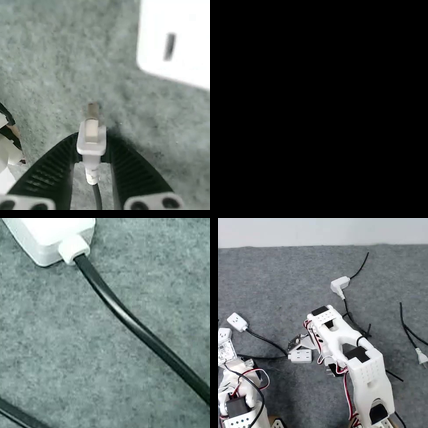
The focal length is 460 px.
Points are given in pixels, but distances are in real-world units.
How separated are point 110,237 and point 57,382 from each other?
0.074 m

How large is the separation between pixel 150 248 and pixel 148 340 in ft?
0.161

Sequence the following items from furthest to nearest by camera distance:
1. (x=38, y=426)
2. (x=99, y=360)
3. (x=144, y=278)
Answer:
(x=144, y=278), (x=99, y=360), (x=38, y=426)

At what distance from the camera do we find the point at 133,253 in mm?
208

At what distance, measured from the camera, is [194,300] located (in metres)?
0.201

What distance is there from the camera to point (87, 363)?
0.583ft

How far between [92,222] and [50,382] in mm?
67

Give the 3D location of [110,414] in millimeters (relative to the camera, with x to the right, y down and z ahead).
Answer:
(2, 34, 169)

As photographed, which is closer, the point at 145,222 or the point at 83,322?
the point at 83,322

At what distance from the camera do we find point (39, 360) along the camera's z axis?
0.574 feet

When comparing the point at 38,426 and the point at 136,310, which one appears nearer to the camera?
the point at 38,426

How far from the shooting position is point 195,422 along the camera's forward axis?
17.4 centimetres

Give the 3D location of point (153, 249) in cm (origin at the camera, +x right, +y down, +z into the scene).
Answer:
(2.1, -3.2, 21.1)

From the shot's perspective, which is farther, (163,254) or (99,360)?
(163,254)

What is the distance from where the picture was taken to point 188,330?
193 millimetres

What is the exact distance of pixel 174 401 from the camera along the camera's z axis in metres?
0.176

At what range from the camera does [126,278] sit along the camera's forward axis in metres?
0.201

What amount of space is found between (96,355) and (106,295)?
0.079 feet

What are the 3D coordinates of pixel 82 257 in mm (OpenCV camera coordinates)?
(-9, -26, 187)

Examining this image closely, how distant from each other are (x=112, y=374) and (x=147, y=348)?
0.063ft

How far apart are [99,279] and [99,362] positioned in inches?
1.32

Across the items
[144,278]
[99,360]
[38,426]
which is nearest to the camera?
[38,426]

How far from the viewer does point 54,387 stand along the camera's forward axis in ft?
0.559
